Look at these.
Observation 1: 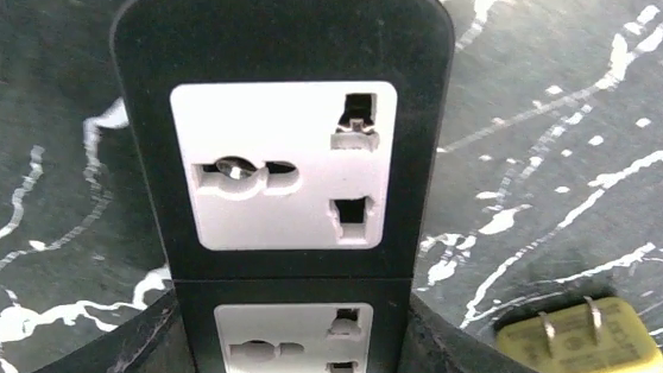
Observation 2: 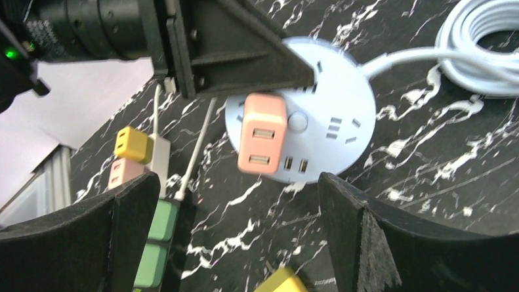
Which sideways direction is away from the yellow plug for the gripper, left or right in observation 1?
left

